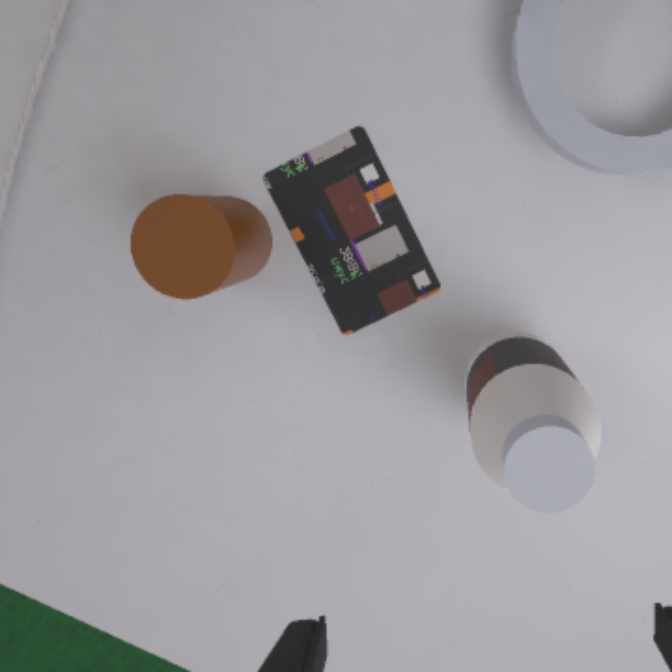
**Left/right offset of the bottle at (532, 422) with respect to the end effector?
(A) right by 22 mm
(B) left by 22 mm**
A

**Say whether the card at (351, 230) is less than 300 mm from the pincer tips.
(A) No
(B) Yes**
B

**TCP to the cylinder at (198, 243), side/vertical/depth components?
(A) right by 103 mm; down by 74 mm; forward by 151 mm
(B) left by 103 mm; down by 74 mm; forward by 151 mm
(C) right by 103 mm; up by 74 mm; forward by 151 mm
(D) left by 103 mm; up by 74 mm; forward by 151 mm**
D

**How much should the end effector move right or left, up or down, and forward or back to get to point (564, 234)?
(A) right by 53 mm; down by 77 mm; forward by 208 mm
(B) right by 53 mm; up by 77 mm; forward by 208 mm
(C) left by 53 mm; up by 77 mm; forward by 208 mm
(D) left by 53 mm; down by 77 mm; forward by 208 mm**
B

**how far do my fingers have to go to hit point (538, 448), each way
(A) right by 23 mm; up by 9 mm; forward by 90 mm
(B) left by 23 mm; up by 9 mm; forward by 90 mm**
A

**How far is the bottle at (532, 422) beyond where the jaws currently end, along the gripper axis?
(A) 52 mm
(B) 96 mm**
B

